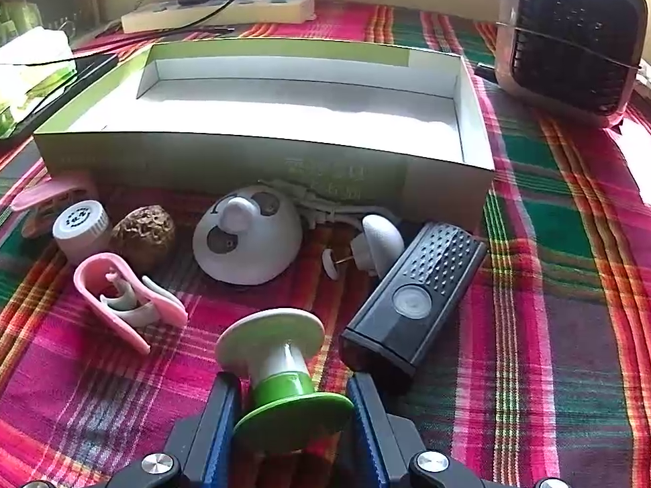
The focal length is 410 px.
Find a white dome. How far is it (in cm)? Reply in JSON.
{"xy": [244, 239], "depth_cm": 15.7}
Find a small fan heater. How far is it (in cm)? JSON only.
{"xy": [570, 38], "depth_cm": 20.7}
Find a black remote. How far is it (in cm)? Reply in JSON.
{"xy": [417, 300], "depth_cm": 12.8}
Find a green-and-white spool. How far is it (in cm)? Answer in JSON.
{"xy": [284, 360], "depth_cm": 11.3}
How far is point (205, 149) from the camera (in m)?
0.179
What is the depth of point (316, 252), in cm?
17.4
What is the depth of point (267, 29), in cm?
40.0
